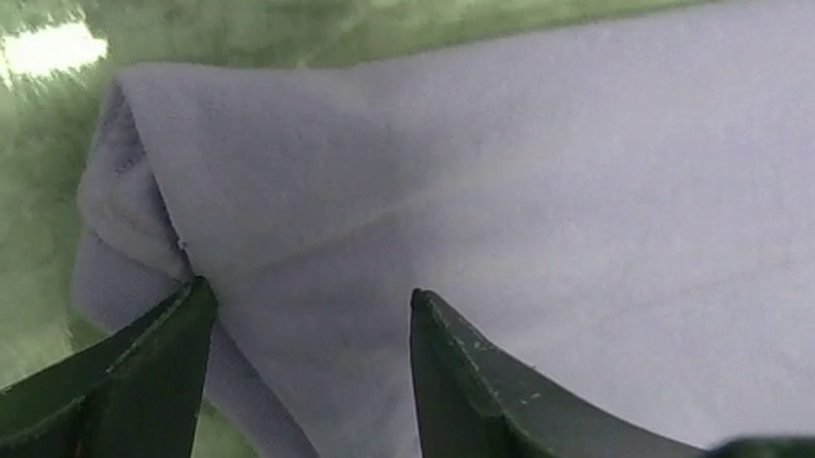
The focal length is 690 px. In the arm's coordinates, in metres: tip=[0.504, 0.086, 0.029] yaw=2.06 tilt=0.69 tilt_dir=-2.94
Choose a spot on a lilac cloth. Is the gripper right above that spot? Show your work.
Lilac cloth: at (621, 183)
Where the gripper would land: (301, 290)
Error right in the image ~ 0.079 m
Error up in the image ~ 0.023 m
Image right, in the arm's axes = (cos(yaw), sin(yaw)) = (cos(2.06), sin(2.06)) = (-0.470, 0.883)
Image up, in the arm's axes = (-sin(yaw), cos(yaw)) = (-0.883, -0.470)
Move = error right * image right + error up * image up = 0.079 * (-0.470, 0.883) + 0.023 * (-0.883, -0.470) = (-0.057, 0.059) m
New position = tip + move = (0.504, 0.086) + (-0.057, 0.059) = (0.447, 0.145) m
Distance to move = sqrt((-0.057)**2 + 0.059**2) = 0.082 m
Lined up (within 0.02 m)? 0.082 >= 0.02, so no
